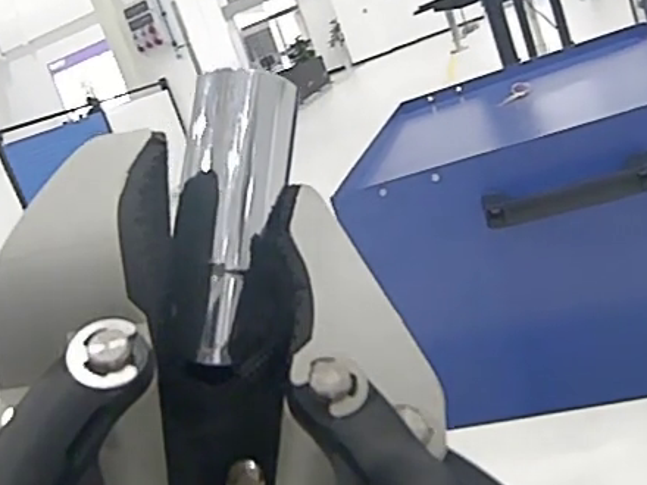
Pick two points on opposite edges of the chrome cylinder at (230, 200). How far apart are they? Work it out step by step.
Actual size ≈ 5.2 cm
Edge pixels: (206, 364), (251, 69)
Size in the image = √((251 - 206)² + (364 - 69)²) = 298 px
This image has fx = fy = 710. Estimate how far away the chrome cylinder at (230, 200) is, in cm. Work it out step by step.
Distance = focal length · actual size / size in the image = 710 · 5.2 / 298 = 12.4 cm
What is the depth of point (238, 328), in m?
0.11
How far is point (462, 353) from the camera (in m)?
0.65
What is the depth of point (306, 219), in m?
0.12
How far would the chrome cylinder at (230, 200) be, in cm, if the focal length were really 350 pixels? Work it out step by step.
Distance = focal length · actual size / size in the image = 350 · 5.2 / 298 = 6.1 cm
